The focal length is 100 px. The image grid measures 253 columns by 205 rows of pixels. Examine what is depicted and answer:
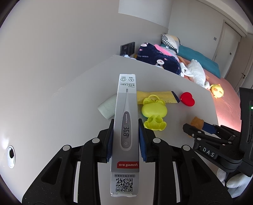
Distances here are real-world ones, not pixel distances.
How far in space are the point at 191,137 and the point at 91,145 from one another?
21.0 cm

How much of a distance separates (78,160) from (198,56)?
210.4 centimetres

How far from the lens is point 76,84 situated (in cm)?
26.4

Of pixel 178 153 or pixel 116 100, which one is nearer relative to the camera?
pixel 178 153

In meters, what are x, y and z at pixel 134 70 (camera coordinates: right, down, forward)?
(0.027, -0.113, 0.350)

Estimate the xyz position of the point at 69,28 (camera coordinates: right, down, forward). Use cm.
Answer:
(-15.6, -19.9, 17.5)

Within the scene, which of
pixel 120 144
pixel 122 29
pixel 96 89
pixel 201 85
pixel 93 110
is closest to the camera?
pixel 120 144

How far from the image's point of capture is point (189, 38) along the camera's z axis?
1897 millimetres

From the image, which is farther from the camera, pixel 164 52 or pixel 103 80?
pixel 164 52

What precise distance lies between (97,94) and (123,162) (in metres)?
0.194

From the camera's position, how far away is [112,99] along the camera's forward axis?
7.14 inches

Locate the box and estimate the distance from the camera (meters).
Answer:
(125, 126), 0.103 meters

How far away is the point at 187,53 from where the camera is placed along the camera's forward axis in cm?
140.8

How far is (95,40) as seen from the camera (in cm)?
29.3

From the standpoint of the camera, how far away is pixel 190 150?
58mm

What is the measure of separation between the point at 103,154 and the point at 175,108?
0.225 m

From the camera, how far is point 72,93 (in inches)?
9.29

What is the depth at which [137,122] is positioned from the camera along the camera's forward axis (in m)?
0.107
